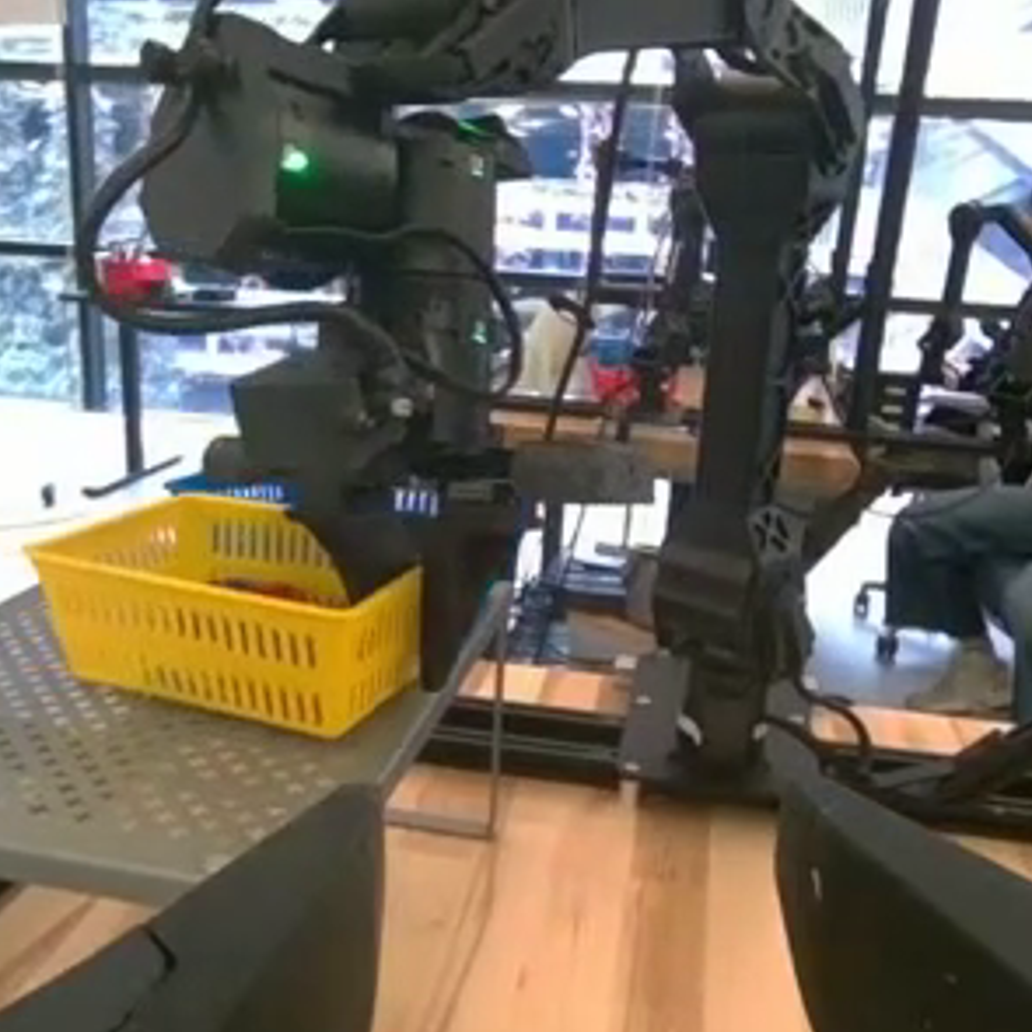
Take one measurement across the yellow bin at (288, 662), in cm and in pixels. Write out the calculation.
Actual size ~ 15.7 cm
Edges: (28, 555), (419, 651)
Apparent size = sqrt((419 - 28)**2 + (651 - 555)**2) = 403 px
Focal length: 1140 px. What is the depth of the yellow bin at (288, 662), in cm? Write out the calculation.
Depth = focal length * actual size / apparent size = 1140 * 15.7 / 403 = 44.4 cm
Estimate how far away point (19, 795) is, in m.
0.373
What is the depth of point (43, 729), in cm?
42.1
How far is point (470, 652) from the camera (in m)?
0.517
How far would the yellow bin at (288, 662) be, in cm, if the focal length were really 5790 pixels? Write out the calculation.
Depth = focal length * actual size / apparent size = 5790 * 15.7 / 403 = 225.6 cm
